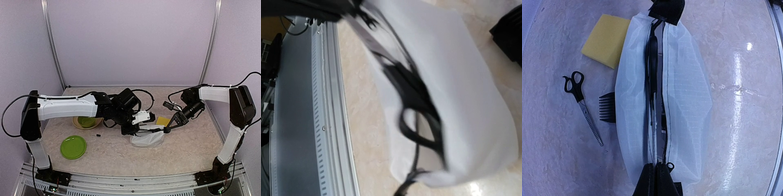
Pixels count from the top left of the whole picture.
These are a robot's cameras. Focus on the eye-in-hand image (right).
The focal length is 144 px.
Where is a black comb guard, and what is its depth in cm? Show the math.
Pixel: (608, 107)
Edge pixels: (606, 93), (607, 122)
Apparent span = √((607 - 606)² + (122 - 93)²) = 29 px
Actual span ≈ 4.8 cm
Distance from the camera = focal length × actual span / apparent span = 144 × 4.8 / 29 = 23.8 cm
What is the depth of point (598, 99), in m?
0.244
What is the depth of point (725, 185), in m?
0.184
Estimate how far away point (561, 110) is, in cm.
26.5
